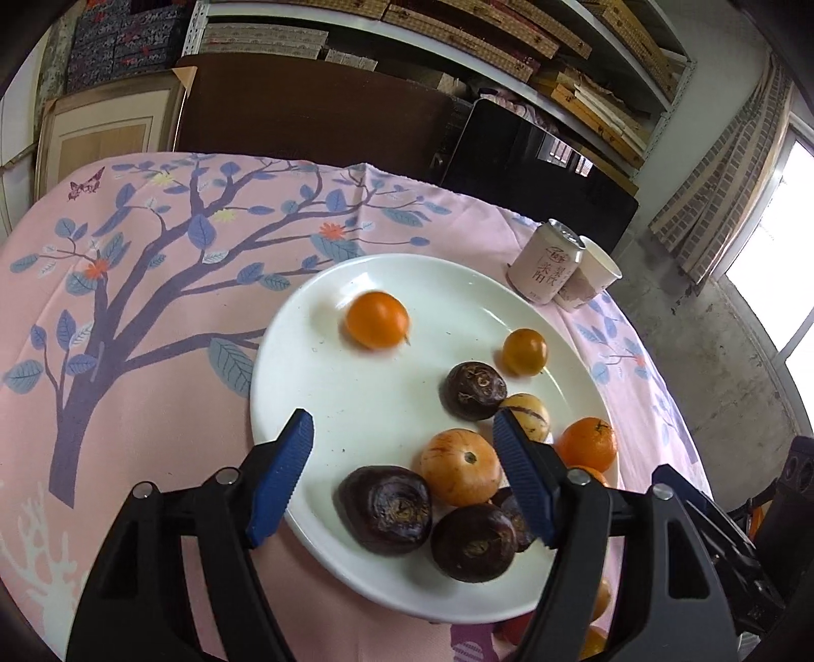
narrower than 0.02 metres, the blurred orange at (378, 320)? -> no
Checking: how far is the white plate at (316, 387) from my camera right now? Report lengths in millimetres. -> 172 millimetres
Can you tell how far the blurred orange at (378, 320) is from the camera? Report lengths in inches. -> 8 inches
